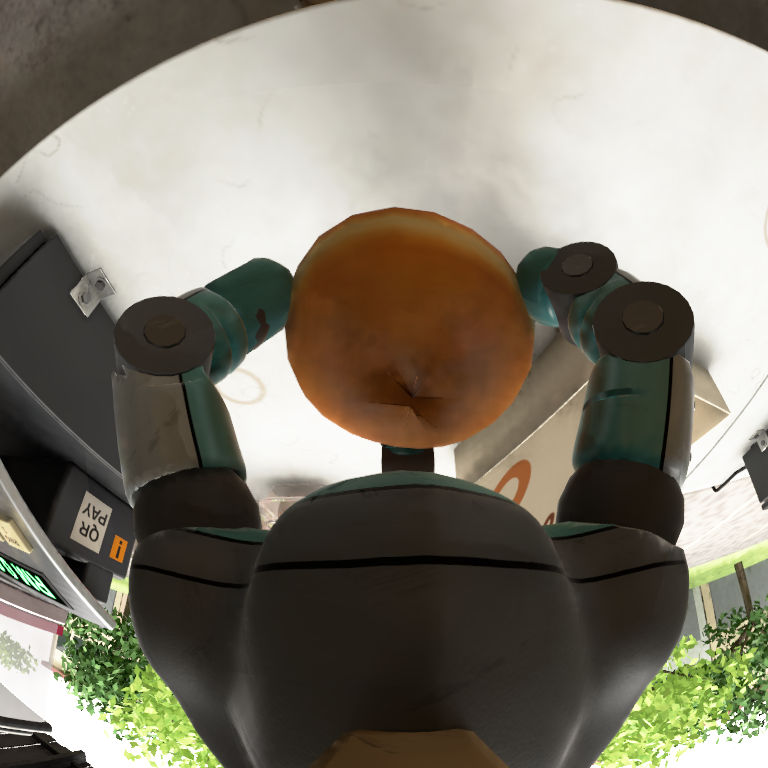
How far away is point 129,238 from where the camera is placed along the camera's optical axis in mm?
229

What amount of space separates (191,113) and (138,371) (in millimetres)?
199

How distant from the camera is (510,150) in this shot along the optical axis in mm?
186

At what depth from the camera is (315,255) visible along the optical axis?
9.4 centimetres

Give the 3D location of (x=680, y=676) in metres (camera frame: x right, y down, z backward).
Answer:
(8.102, 7.993, -6.013)

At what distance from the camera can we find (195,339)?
7.4cm

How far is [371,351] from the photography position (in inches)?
3.82

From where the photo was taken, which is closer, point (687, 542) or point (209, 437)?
point (209, 437)

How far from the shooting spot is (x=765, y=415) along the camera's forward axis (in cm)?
37.7

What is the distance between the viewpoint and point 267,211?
8.74 inches

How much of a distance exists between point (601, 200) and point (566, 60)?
9.5 cm

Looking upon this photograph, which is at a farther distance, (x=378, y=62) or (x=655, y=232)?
(x=655, y=232)

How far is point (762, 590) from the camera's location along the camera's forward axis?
400.41 inches

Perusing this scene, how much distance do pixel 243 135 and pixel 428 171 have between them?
0.112 meters

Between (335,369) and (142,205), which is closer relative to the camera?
(335,369)

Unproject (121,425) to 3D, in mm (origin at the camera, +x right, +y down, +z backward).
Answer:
(-50, 8, -60)

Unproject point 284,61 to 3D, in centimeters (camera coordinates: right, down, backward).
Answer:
(-5.3, -17.2, -14.9)

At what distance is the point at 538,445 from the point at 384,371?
8.22 inches

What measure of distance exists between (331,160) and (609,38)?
18.1 centimetres

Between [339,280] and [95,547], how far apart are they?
1.223ft

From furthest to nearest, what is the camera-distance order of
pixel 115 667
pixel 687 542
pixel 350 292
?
pixel 115 667, pixel 687 542, pixel 350 292

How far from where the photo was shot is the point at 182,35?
58.1 centimetres

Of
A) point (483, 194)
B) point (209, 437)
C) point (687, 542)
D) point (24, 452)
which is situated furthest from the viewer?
point (687, 542)
